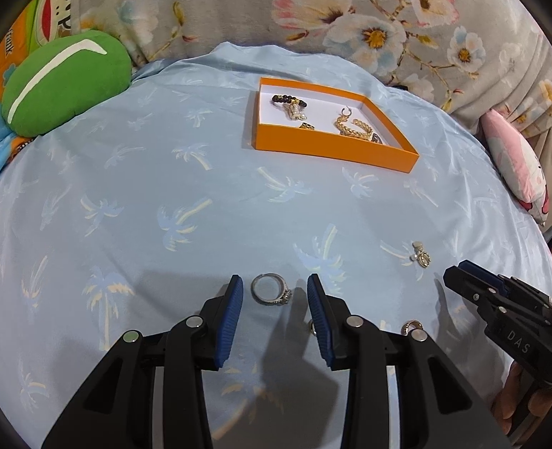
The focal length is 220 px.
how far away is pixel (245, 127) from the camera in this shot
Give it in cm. 25.1 cm.
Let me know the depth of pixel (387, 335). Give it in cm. 7.2 cm.
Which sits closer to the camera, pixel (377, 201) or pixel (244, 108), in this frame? Pixel (377, 201).
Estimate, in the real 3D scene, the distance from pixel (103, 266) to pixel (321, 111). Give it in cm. 35.4 cm.
